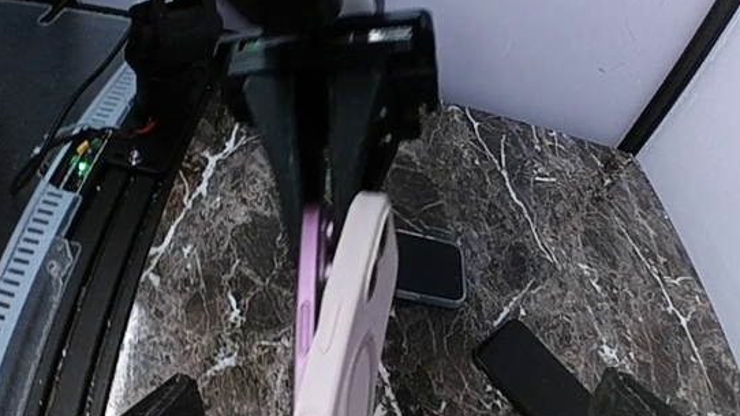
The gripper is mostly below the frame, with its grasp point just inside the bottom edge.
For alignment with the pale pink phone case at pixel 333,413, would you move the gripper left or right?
It's left for the pale pink phone case at pixel 333,413.
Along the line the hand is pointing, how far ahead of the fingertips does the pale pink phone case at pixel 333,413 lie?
I'd say 2.2 cm.
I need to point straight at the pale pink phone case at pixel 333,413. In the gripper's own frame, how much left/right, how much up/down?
To center the pale pink phone case at pixel 333,413 on the tool axis, the gripper moves 2.0 cm to the left and 3.5 cm down.
